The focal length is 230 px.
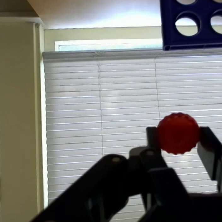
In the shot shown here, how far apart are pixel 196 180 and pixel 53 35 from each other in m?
0.69

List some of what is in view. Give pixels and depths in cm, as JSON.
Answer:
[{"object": "orange-red token", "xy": [177, 132], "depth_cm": 15.5}]

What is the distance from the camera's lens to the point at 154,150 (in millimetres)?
125

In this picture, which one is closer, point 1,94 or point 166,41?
point 166,41

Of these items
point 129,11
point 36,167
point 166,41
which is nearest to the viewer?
point 166,41

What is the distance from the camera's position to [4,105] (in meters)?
0.78

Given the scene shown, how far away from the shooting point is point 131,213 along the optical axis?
77.5 cm

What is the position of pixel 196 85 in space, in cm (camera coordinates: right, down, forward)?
(29.6, -8.9, 77.2)

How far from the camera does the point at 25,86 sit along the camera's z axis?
77.5 centimetres

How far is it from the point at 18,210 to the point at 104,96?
1.439 ft

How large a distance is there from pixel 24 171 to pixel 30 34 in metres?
0.44

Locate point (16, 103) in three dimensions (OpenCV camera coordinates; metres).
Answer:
(-0.295, -0.024, 0.773)

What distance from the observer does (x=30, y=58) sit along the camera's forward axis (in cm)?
78.1

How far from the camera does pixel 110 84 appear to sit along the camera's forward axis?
779 mm

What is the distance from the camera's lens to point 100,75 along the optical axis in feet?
2.57

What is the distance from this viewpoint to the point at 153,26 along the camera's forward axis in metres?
0.81

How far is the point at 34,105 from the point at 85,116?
16.2cm

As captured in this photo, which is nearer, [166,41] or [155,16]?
[166,41]
